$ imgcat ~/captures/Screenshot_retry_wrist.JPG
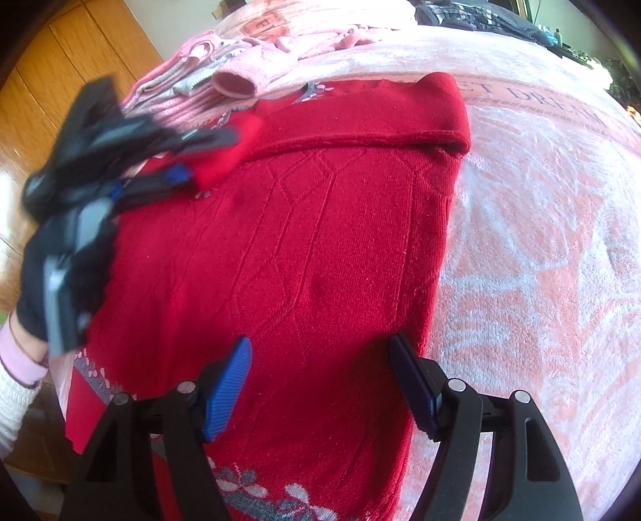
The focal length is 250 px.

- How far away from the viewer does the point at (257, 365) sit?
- Around 126 mm.
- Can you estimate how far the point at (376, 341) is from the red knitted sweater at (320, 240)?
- Around 71 mm.
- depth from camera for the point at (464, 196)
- 138 mm from the camera.
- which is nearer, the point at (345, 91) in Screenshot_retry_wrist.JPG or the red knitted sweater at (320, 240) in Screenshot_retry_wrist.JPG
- The red knitted sweater at (320, 240) in Screenshot_retry_wrist.JPG is closest.
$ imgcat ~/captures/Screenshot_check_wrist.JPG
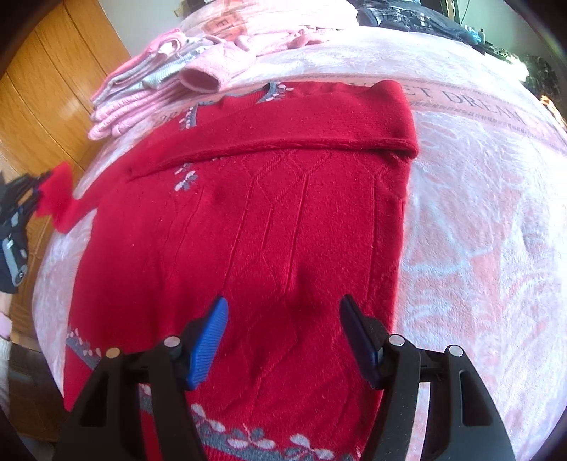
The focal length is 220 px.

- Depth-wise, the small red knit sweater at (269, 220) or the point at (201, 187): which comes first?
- the small red knit sweater at (269, 220)
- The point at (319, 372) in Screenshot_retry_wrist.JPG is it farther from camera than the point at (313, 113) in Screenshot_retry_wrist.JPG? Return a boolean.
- False
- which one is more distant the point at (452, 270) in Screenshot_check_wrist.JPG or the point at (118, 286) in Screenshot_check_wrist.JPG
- Looks like the point at (118, 286) in Screenshot_check_wrist.JPG.
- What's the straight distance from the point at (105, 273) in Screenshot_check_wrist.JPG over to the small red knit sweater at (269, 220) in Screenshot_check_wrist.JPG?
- Somewhere around 225 mm.
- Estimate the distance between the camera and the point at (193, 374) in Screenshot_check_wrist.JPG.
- 64 mm, roughly.
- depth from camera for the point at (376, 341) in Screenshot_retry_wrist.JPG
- The camera is 114 mm from the point at (376, 341) in Screenshot_retry_wrist.JPG.
